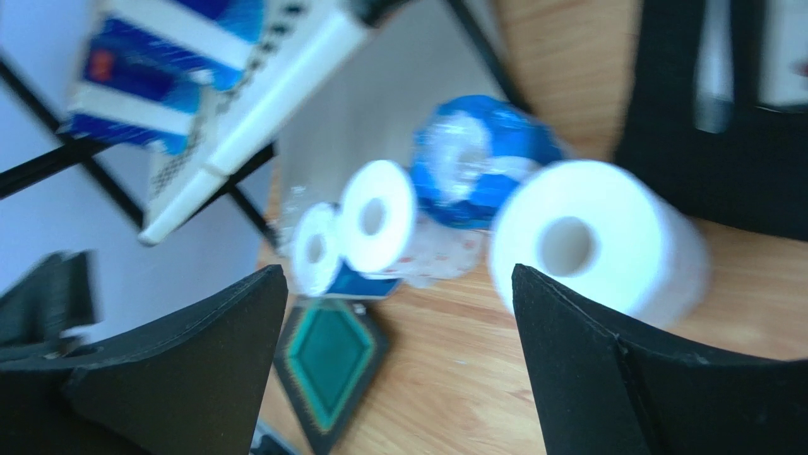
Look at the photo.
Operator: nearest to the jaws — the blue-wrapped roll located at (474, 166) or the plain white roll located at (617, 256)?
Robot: The answer is the plain white roll.
